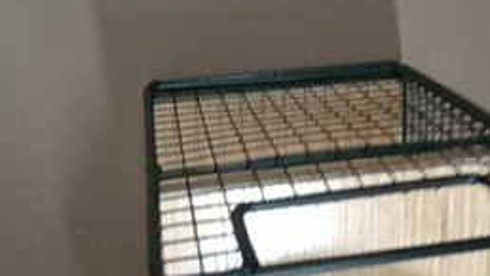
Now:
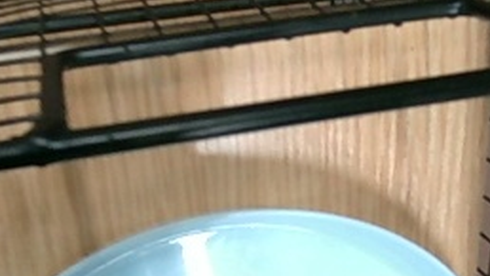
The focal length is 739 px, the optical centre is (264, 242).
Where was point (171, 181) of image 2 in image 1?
hidden
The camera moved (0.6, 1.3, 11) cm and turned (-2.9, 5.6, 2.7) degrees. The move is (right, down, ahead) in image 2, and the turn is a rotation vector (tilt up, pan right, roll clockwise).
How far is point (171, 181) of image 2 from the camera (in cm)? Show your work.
Match in image 1: hidden, so can't triangulate
Depth ~ 20.4 cm
